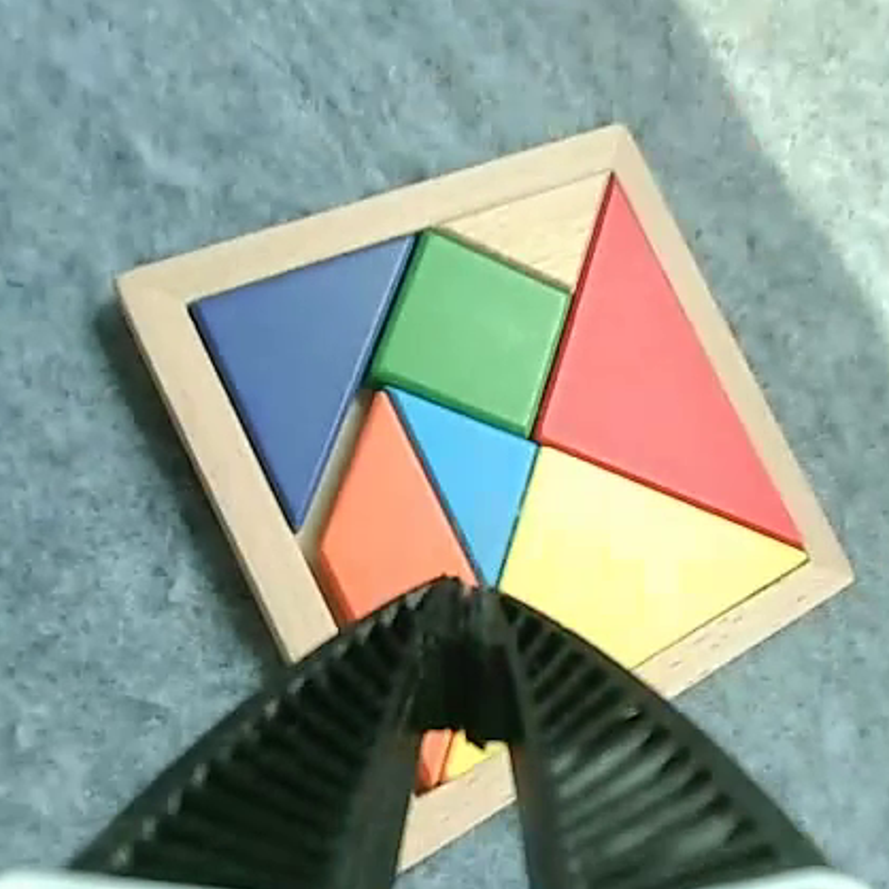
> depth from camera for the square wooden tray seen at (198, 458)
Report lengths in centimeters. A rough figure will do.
18
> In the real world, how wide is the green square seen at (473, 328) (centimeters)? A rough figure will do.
4
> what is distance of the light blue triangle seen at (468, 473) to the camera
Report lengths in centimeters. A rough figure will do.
19
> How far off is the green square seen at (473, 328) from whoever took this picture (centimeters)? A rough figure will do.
20
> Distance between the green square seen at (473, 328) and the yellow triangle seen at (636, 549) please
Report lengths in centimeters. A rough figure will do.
6
